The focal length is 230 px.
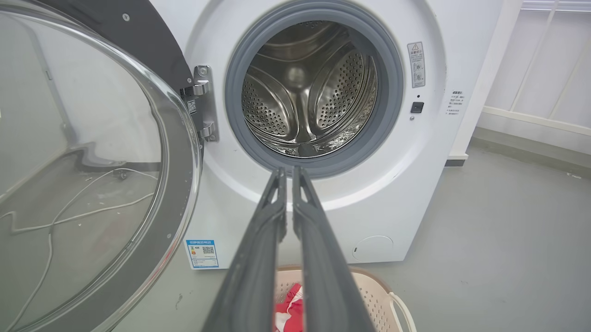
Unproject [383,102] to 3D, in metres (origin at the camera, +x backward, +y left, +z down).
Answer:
(-0.455, -0.182, -0.118)

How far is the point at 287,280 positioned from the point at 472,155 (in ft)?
4.789

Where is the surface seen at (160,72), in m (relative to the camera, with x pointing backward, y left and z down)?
(-0.293, 0.176, -0.116)

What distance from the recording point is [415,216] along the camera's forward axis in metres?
0.573

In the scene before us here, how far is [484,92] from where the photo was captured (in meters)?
1.056

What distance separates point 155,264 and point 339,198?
15.21 inches

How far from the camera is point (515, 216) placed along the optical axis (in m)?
0.884

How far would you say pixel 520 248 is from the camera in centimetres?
74.2

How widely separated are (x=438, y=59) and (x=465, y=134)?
97.9cm

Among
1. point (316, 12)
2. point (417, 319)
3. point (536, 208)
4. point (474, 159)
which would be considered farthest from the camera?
point (474, 159)

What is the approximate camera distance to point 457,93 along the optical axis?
1.386 ft

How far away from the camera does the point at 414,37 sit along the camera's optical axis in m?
0.387

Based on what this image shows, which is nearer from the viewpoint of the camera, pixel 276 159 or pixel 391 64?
pixel 391 64

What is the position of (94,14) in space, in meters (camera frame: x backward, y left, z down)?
(-0.210, 0.196, -0.143)

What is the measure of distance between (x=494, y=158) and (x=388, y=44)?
143.1 centimetres

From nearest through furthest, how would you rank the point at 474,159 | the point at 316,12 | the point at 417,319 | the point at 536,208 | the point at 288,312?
the point at 316,12 → the point at 288,312 → the point at 417,319 → the point at 536,208 → the point at 474,159

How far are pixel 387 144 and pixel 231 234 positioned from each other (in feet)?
1.391

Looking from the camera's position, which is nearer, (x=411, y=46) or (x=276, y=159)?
(x=411, y=46)

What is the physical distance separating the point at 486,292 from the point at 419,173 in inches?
17.46

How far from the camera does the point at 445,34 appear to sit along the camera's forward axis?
14.67 inches

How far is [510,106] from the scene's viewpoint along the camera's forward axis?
1431 mm

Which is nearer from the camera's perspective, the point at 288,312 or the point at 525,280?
the point at 288,312

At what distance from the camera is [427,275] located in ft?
2.159
